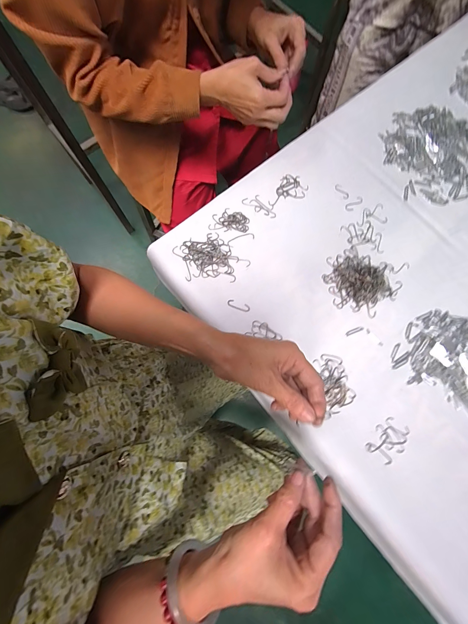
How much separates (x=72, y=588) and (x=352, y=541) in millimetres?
1289

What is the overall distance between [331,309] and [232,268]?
0.18 metres

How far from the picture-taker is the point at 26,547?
184 millimetres

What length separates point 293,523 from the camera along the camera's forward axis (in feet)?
0.84

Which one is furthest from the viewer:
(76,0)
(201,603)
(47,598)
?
(76,0)

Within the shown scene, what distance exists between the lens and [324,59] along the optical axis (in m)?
1.35

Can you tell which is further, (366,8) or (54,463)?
(366,8)

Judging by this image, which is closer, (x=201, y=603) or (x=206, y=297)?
(x=201, y=603)

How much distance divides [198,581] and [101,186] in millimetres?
1161

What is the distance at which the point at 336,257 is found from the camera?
0.48 m

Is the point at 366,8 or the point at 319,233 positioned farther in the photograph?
the point at 366,8

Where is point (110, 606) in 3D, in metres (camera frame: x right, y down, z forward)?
(-0.121, 0.289, 0.267)

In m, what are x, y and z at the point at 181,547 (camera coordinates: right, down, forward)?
(-0.050, 0.227, 0.262)

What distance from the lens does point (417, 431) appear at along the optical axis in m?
0.41

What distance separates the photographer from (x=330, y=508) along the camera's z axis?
22.4 centimetres

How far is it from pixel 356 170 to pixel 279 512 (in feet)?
1.84

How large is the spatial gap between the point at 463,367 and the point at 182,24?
723 mm

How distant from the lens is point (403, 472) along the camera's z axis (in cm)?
39.7

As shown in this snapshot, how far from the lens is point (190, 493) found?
0.43 m

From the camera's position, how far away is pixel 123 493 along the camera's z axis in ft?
0.99

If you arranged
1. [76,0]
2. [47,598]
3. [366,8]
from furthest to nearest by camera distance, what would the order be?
[366,8]
[76,0]
[47,598]

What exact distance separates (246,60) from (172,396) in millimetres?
537

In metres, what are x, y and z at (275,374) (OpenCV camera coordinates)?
(0.039, 0.059, 0.258)
